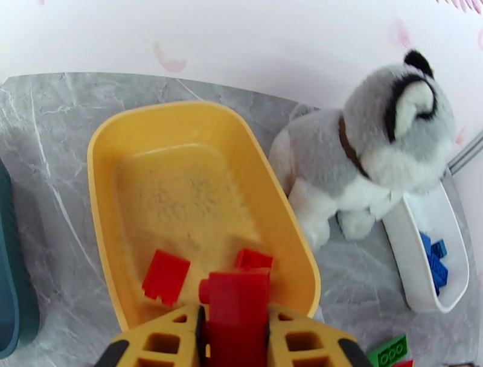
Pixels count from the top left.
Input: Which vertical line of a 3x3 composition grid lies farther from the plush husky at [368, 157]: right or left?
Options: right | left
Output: left
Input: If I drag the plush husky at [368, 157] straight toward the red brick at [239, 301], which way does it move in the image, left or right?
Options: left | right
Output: left
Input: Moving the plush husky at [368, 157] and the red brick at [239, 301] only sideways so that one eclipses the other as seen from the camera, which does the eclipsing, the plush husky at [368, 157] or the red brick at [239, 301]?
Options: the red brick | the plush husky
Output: the red brick
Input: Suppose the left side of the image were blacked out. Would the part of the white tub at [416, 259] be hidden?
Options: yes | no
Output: no
